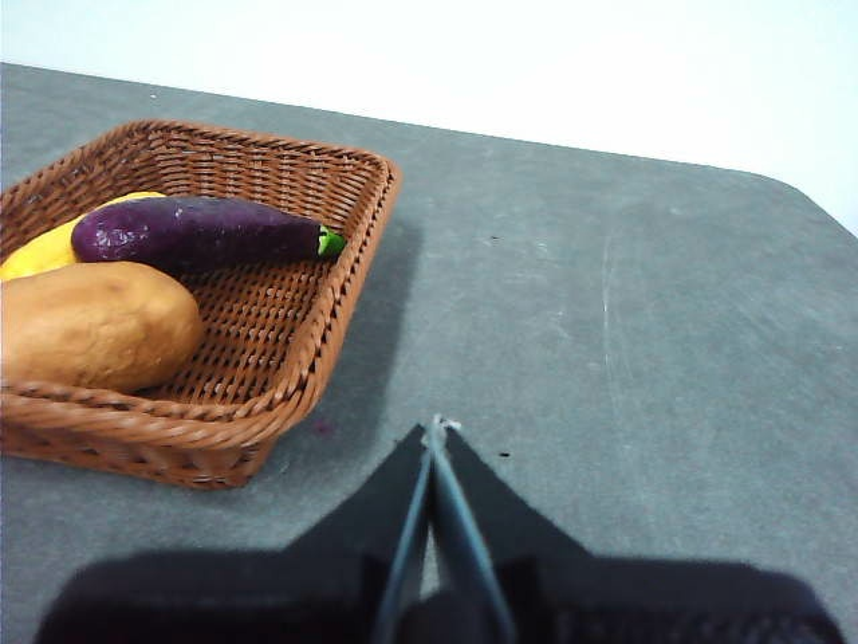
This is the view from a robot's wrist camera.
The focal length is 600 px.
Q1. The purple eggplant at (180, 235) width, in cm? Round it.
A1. Best guess: 4 cm.

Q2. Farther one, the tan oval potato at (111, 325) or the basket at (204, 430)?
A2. The tan oval potato is the farther one.

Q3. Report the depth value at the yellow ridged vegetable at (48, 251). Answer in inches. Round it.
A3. Approximately 11 in.

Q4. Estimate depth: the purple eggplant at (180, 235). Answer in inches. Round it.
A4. Close to 11 in.

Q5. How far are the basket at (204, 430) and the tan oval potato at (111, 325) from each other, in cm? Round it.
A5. ~7 cm

